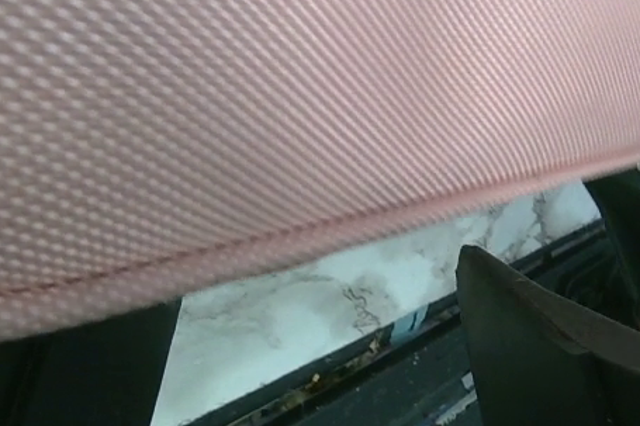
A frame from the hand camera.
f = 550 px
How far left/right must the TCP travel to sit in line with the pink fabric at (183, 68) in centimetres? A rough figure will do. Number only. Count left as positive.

+1

